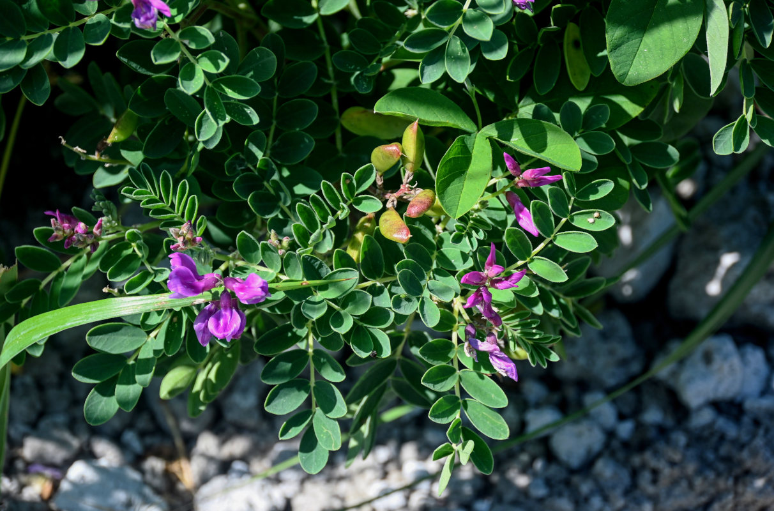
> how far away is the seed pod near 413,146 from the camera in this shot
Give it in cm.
34.9 centimeters
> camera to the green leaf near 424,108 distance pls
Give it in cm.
34.3 centimeters
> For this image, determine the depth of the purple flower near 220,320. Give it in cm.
32.9 centimeters
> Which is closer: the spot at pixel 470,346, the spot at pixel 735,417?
the spot at pixel 470,346
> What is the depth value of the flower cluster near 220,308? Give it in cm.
33.3 centimeters
